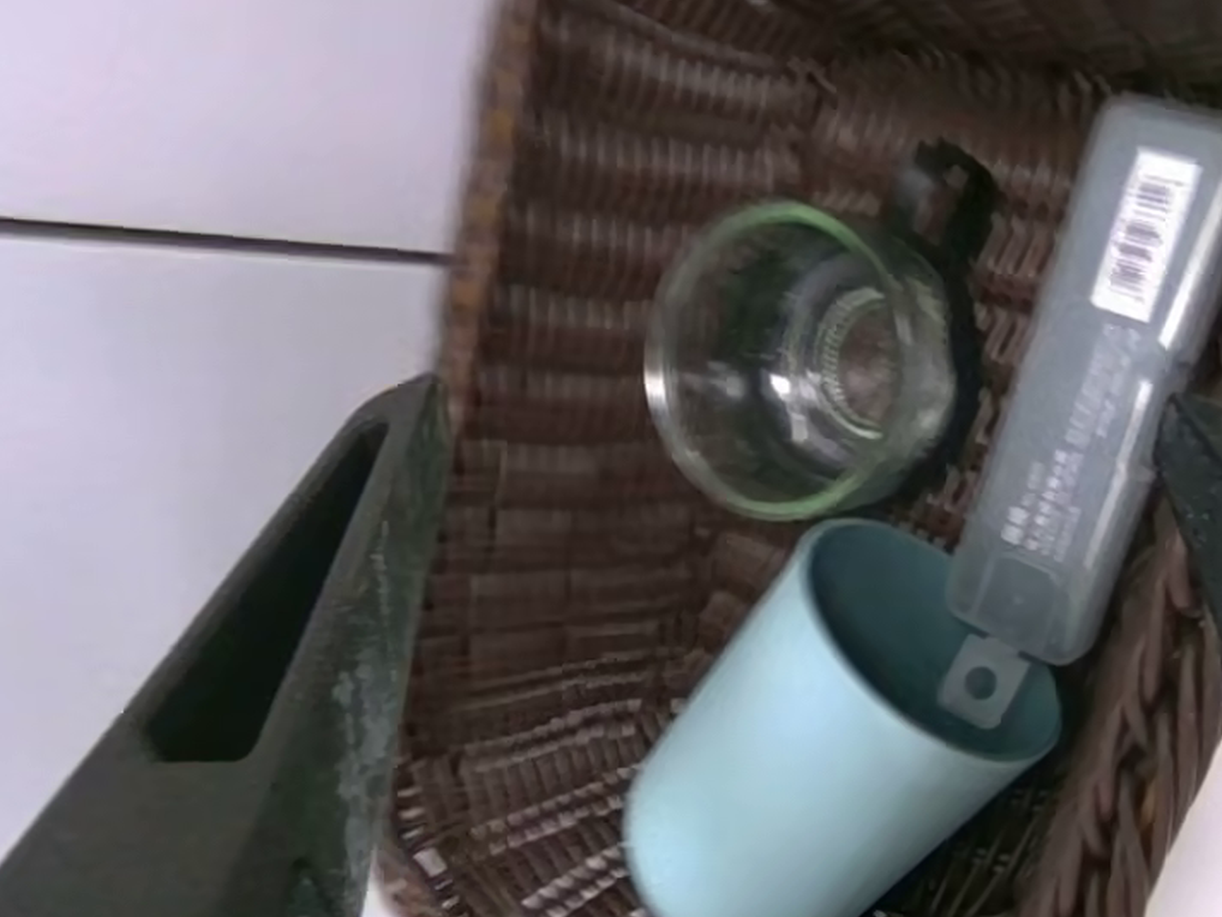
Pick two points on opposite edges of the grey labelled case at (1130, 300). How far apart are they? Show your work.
Physical size ≈ 10.9 cm
Opposite edges: (1015, 650), (1195, 108)
Size in pixels = √((1195 - 1015)² + (650 - 108)²) = 571 px
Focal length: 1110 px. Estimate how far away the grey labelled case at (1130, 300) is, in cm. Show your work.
Distance = focal length · physical size / size in pixels = 1110 · 10.9 / 571 = 21.2 cm
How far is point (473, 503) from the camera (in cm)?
29.4
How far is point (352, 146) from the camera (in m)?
0.250
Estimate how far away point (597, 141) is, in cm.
27.8
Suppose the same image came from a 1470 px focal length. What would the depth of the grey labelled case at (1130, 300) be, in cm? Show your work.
Distance = focal length · physical size / size in pixels = 1470 · 10.9 / 571 = 28.1 cm
